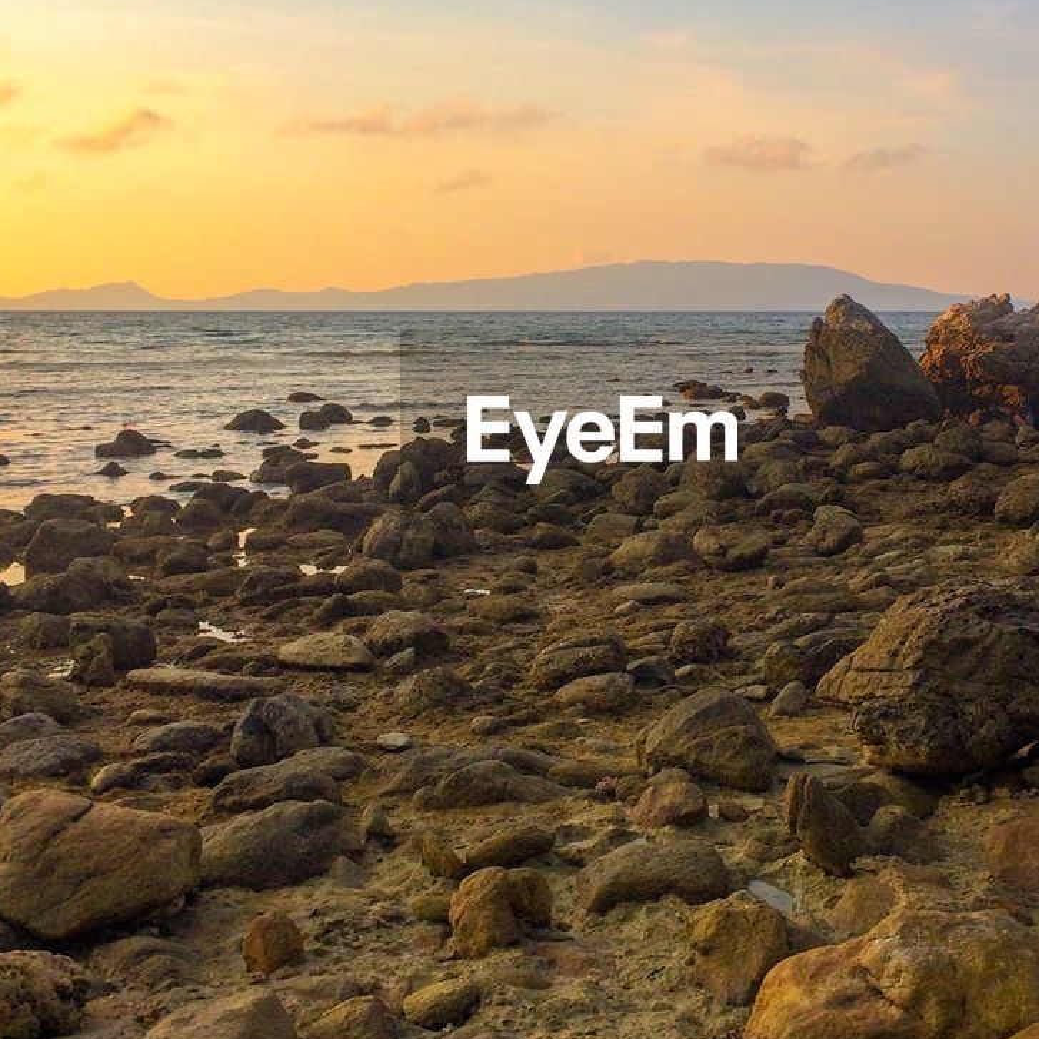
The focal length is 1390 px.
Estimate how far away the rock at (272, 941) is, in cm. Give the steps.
Endpoints: (266, 912), (266, 979)
True span ≈ 24.9 cm
Apparent span = 979 − 912 = 67 px
Distance from the camera = focal length × true span ÷ apparent span = 1390 × 24.9 ÷ 67 = 516.6 cm
